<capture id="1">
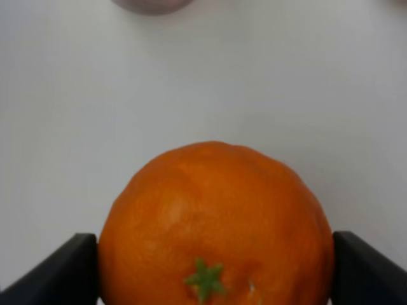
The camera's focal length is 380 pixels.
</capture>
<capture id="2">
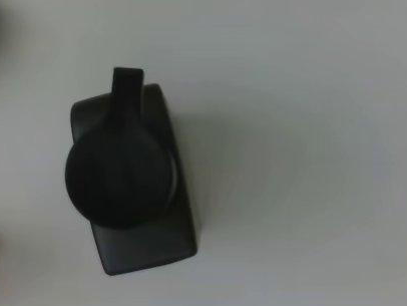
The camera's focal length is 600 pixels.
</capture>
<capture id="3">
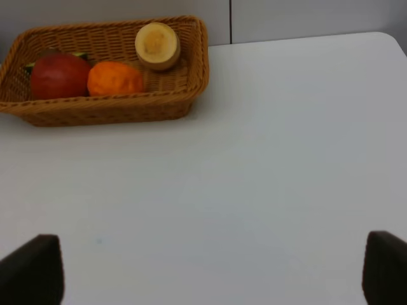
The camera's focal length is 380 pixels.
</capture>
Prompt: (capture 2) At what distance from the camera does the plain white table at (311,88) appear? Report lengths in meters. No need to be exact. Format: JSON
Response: {"estimate_m": 0.31}

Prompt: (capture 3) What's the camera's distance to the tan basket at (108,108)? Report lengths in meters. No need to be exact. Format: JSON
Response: {"estimate_m": 0.49}

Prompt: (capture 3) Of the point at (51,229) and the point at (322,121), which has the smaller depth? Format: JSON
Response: {"estimate": "point at (51,229)"}

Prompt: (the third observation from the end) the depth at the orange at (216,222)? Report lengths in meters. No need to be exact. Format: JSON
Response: {"estimate_m": 0.09}

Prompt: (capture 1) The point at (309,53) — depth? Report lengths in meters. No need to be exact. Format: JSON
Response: {"estimate_m": 0.18}

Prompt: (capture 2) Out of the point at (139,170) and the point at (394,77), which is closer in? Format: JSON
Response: {"estimate": "point at (139,170)"}

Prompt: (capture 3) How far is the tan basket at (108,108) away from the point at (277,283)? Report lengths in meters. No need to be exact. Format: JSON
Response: {"estimate_m": 0.29}

